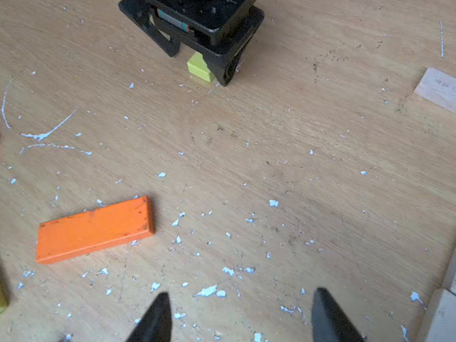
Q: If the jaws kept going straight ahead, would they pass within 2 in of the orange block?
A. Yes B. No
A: B
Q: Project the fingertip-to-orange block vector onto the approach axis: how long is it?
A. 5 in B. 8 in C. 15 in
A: A
